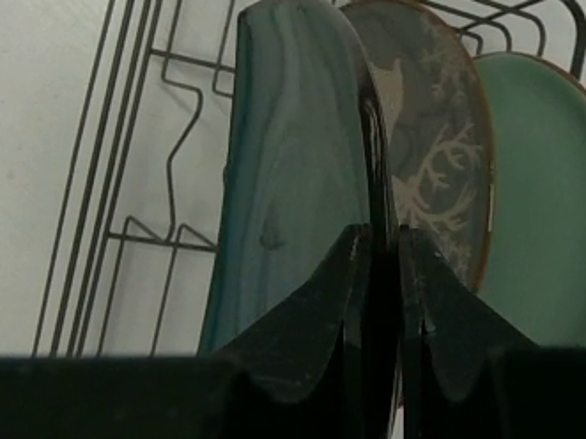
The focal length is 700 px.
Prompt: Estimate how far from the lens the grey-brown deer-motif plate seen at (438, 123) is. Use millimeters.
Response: 314 millimeters, roughly.

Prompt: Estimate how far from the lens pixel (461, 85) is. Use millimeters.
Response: 307 millimeters, roughly.

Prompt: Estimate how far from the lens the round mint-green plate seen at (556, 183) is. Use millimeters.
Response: 352 millimeters, roughly.

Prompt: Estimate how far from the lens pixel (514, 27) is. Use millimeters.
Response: 477 millimeters, roughly.

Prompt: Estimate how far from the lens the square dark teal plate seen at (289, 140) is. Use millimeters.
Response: 213 millimeters, roughly.

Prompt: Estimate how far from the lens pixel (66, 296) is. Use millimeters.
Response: 428 millimeters, roughly.

